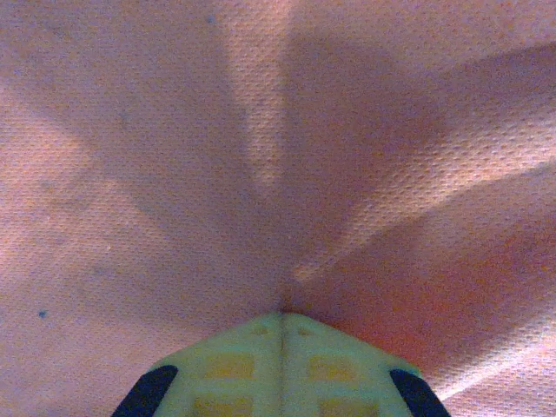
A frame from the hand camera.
Q: camera to pixel (460, 199) distance pls
A: 7.8 cm or so.
Q: dist pixel (185, 287) to pixel (432, 337)?
A: Best guess: 6.7 cm.
Q: Estimate depth: pixel (185, 287).
A: Close to 9.5 cm.
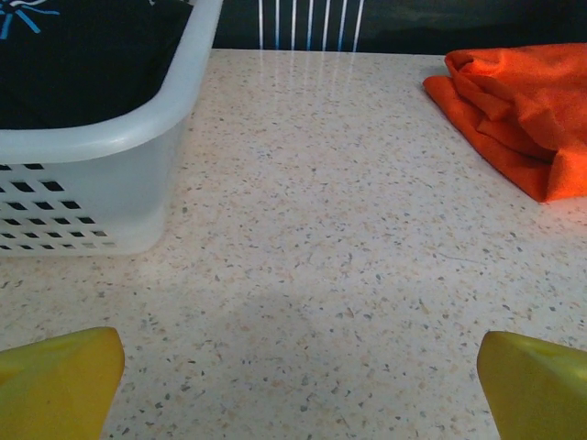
Q: camera to pixel (425, 131) distance pls
A: 30.1 cm or so.
Q: dist pixel (367, 13) to pixel (549, 416)?
A: Best guess: 42.6 cm.
Q: Estimate depth: pixel (388, 200).
A: Close to 24.3 cm.
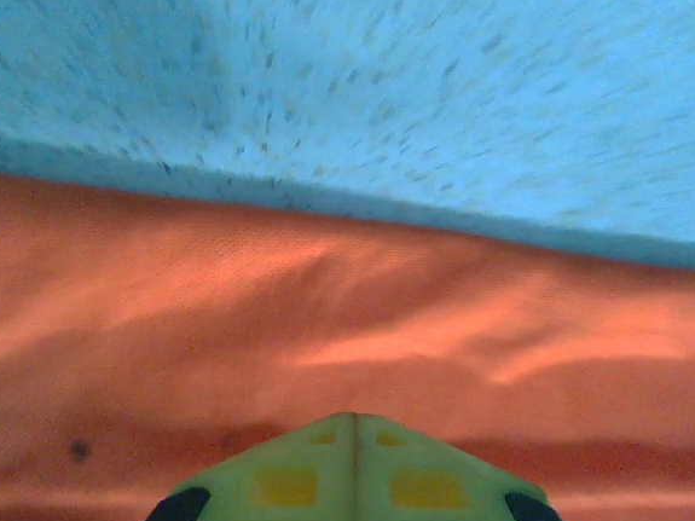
Q: camera to pixel (566, 297) distance pls
A: 18.5 cm or so.
Q: dist pixel (552, 443) to pixel (359, 359)?
A: Best guess: 9.1 cm.
Q: Estimate depth: pixel (332, 19).
A: Close to 15.8 cm.
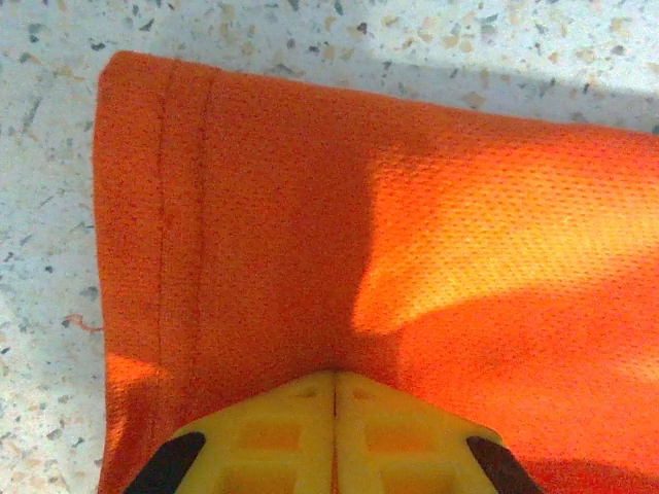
Q: camera to pixel (95, 358) distance pls
A: 9.2 cm or so.
Q: dist pixel (155, 87) to pixel (312, 228)?
A: Best guess: 3.8 cm.
Q: Estimate depth: pixel (155, 87).
A: Close to 7.2 cm.
